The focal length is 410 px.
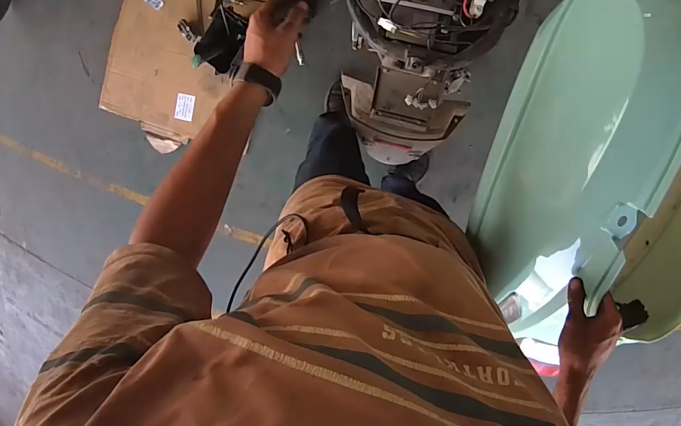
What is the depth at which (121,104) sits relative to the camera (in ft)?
4.882

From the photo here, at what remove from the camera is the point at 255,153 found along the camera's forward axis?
1461 millimetres

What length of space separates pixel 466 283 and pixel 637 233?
2.036 ft

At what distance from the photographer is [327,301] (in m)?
0.270

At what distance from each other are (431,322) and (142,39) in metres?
1.614

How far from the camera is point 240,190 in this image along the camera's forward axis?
1.533 meters

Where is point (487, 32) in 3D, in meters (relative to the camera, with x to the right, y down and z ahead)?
(0.277, -0.328, 0.668)

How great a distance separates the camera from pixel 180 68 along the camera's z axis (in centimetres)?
140.3

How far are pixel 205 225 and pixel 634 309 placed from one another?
2.384 ft

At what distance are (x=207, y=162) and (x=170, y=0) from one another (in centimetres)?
136.0

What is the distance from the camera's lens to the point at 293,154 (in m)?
1.506

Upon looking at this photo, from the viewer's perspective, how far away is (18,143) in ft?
5.456

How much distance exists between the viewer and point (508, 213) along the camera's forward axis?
1.860ft

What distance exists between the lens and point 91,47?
1.450 metres

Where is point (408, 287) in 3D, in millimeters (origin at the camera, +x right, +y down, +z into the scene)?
(56, 63, 332)

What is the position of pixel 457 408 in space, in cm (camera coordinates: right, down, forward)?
(6.9, 12.1, 21.9)

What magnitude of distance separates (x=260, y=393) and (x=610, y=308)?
42.6 cm
